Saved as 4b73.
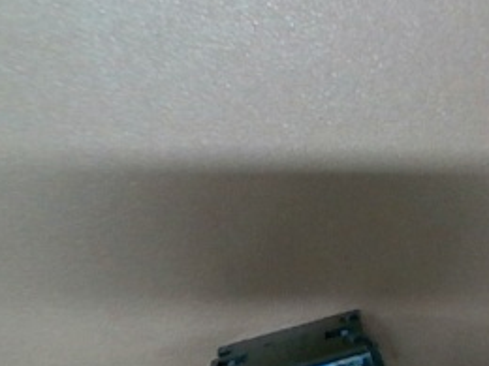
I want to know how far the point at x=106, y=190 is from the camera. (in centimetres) 16.4 cm.
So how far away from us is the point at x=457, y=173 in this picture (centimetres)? 15.8 cm.
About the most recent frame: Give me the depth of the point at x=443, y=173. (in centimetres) 15.8 cm.
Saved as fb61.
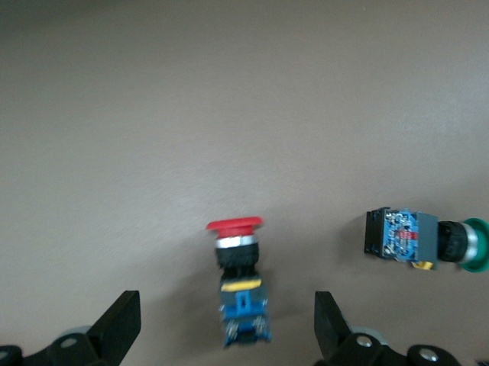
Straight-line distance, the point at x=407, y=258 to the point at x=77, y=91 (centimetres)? 27.3 cm.
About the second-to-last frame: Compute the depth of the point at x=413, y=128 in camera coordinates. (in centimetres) 15.7 cm.
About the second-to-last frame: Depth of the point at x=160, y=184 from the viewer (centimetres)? 16.3 cm.
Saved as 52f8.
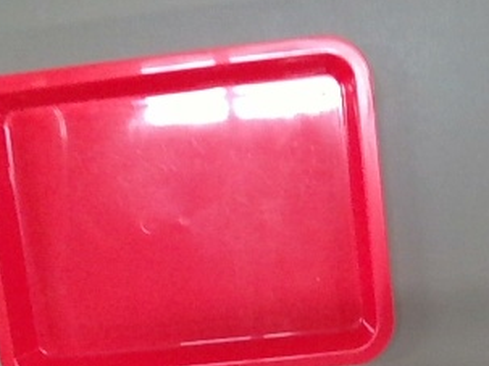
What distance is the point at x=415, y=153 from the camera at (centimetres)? 51.8 cm.
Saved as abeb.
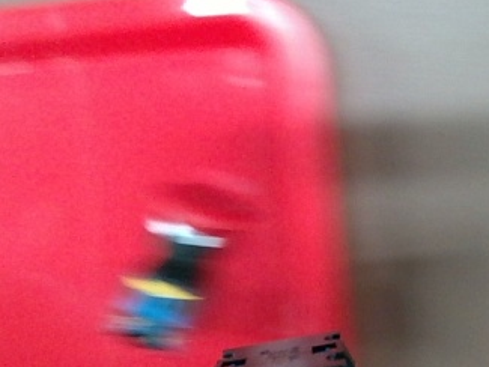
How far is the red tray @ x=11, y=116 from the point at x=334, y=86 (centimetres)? 16.3 cm.
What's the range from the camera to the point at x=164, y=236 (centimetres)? 30.7 cm.
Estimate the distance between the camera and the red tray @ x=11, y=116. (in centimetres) 31.2 cm.
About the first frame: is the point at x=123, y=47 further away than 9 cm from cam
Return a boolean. True
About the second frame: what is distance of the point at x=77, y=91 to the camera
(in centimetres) 23.0 cm.
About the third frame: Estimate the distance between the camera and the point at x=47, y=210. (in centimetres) 55.2 cm.
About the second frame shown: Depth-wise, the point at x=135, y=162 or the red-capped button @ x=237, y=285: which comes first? The red-capped button @ x=237, y=285.
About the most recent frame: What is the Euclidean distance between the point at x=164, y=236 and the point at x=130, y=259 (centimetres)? 2.4 cm.
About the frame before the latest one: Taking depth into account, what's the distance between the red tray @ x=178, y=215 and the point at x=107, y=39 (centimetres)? 15.7 cm.
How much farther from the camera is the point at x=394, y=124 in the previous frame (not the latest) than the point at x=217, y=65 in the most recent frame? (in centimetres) 23.9 cm.
